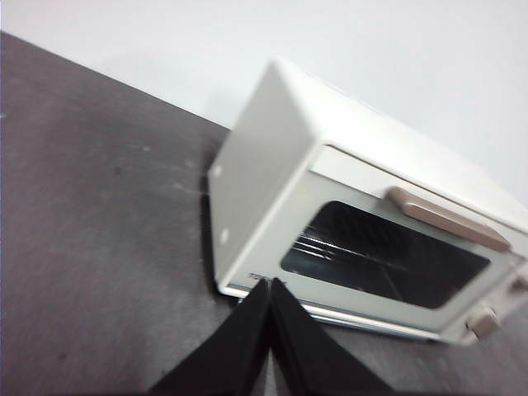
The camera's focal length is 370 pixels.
The distance from the gripper fingertips to the beige handle at <415, 206> is what (inches)? Round it. Answer in a sentence.
Distance is 8 inches.
